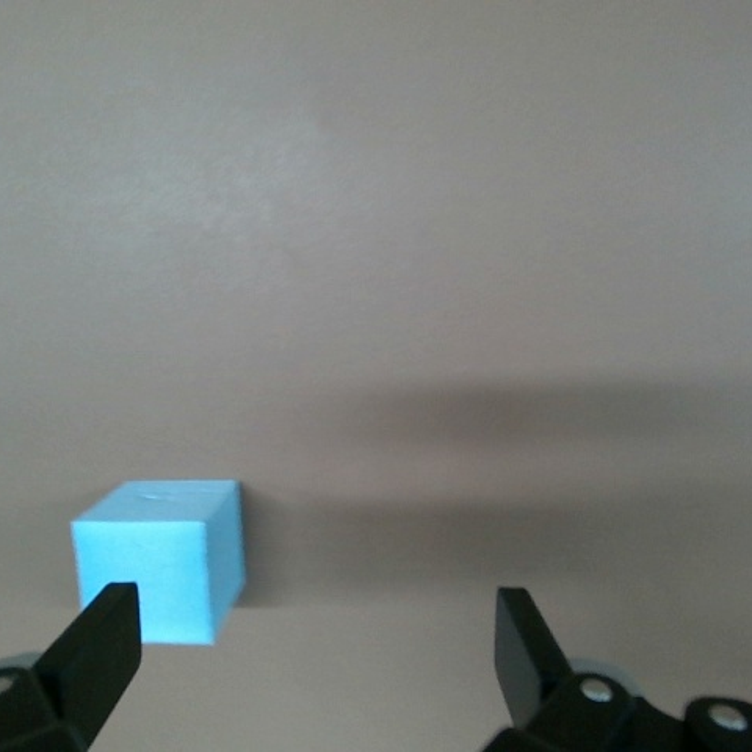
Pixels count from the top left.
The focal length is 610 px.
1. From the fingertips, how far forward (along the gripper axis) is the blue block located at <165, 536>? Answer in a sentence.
The approach-axis offset between the TCP and the blue block located at <165, 536> is 0.100 m.
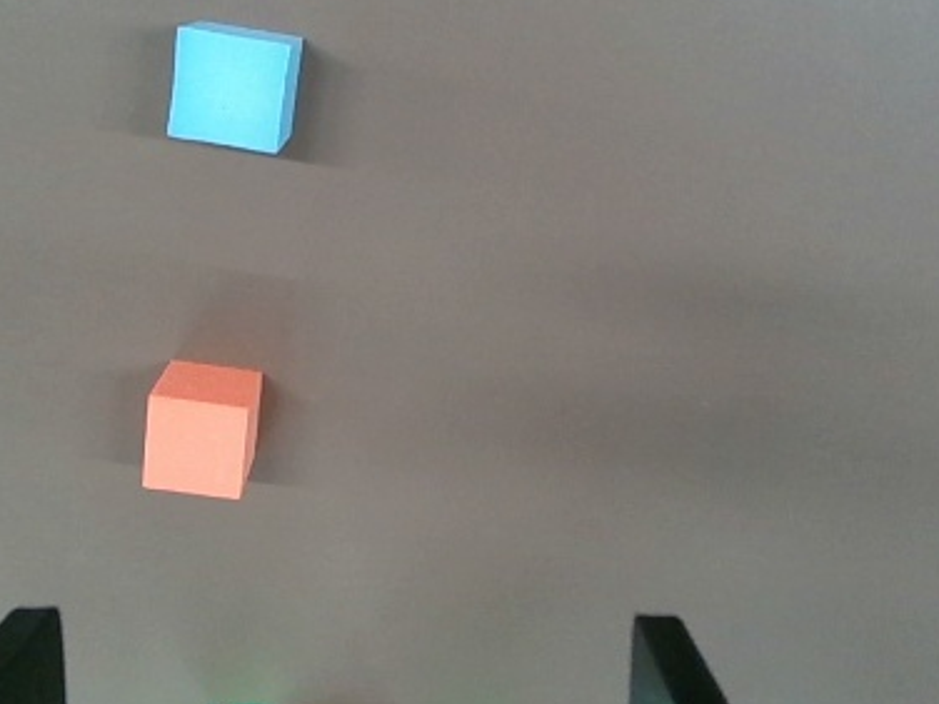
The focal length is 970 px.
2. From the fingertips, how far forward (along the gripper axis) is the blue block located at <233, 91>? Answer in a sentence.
The approach-axis offset between the TCP and the blue block located at <233, 91> is 0.370 m.
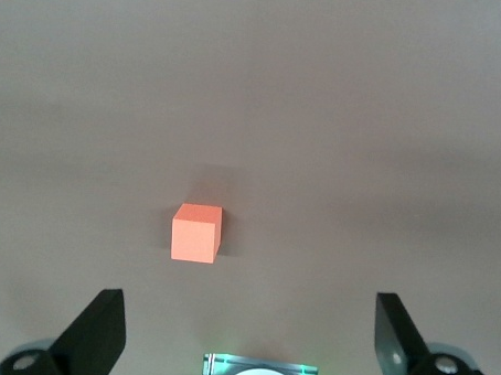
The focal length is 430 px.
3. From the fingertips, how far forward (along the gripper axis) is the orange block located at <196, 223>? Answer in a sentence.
The approach-axis offset between the TCP and the orange block located at <196, 223> is 0.420 m.
